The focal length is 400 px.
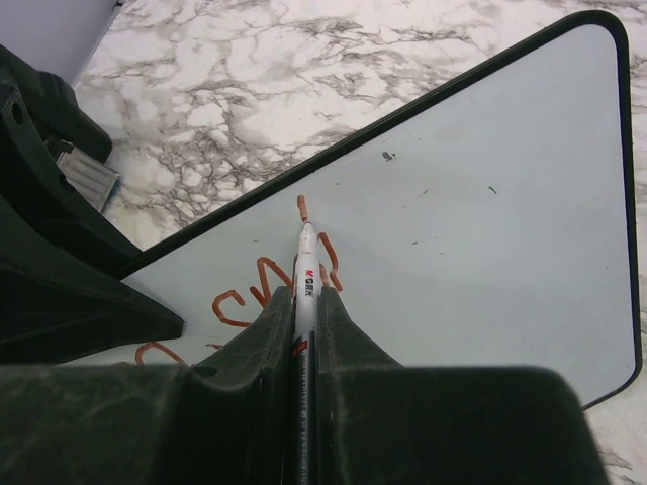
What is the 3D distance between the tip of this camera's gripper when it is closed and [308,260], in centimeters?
1.7

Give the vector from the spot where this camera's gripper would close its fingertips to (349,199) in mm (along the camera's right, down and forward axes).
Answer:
(17, -41, 40)

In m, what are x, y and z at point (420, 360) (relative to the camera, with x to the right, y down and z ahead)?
(0.058, 0.072, 0.247)

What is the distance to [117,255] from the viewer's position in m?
0.180

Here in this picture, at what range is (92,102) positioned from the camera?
1.994ft

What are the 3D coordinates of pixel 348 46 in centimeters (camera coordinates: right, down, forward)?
(3.0, -26.6, 53.2)

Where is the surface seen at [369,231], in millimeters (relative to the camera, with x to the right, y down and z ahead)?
(22, -6, 199)

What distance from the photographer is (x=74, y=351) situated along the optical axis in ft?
0.570

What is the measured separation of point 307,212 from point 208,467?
16.1 cm

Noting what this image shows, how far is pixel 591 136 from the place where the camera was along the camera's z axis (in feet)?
0.644

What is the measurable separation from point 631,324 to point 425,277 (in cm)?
17.6

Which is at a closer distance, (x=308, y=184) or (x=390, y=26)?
(x=308, y=184)

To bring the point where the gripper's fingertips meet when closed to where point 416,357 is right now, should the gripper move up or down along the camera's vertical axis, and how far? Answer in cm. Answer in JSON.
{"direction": "down", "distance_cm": 5.0}

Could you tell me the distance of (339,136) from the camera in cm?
48.7

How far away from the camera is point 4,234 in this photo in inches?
4.93

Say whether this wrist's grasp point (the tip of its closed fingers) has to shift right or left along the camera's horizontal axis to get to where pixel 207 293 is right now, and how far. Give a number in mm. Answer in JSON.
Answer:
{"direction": "left", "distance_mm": 53}

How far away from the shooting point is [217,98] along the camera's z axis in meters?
0.552

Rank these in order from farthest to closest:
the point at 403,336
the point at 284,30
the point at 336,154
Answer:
1. the point at 284,30
2. the point at 403,336
3. the point at 336,154

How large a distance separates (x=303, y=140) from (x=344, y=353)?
44.1 cm

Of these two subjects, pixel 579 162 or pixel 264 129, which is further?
pixel 264 129

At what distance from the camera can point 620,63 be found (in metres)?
0.180

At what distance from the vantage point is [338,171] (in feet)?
0.596

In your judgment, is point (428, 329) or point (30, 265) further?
point (428, 329)

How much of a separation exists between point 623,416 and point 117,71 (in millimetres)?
770

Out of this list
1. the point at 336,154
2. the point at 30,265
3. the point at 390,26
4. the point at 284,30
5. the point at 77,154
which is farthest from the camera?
the point at 284,30

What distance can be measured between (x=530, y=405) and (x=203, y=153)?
0.542m

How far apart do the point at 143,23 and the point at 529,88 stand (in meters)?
0.674
